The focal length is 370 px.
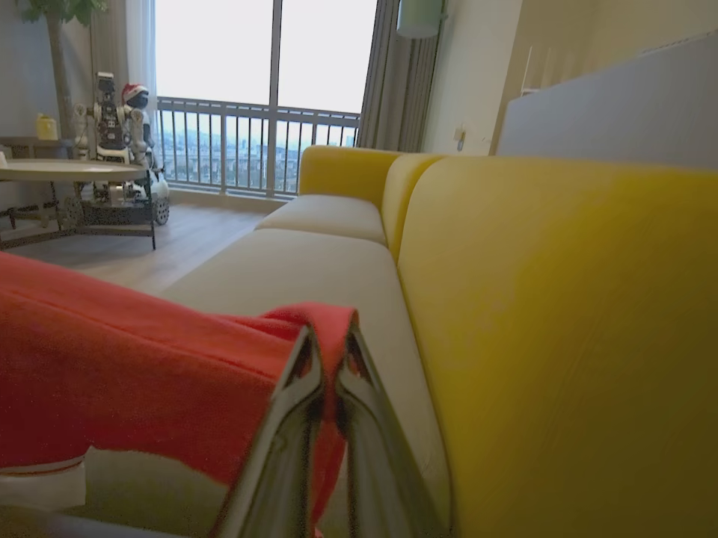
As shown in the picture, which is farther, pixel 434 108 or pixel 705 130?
pixel 434 108

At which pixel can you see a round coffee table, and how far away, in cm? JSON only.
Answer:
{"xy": [63, 172], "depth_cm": 159.5}

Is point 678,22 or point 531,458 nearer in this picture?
point 531,458

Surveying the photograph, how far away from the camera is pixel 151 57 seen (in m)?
3.31

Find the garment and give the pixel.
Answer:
(31,344)

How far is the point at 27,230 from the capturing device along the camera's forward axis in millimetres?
2134

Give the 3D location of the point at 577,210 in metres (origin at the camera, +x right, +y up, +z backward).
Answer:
(0.210, 0.056, -0.379)

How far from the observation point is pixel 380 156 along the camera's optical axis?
8.343ft

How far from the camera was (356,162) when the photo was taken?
101.44 inches

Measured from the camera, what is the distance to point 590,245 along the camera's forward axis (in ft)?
1.12

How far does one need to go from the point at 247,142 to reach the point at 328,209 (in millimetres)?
2193

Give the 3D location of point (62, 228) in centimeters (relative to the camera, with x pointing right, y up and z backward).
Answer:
(-185.8, 26.3, -215.0)

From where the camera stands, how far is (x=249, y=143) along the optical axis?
11.882ft

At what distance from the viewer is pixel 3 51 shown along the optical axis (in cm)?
228.0

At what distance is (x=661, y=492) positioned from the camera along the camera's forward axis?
32.4 cm

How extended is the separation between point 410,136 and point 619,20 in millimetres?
2129

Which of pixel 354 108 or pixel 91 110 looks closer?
pixel 91 110

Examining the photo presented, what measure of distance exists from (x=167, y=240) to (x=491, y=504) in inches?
95.01

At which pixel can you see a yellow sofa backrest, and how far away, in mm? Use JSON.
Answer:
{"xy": [592, 313], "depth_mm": 327}

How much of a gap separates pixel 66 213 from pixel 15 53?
124.0 centimetres
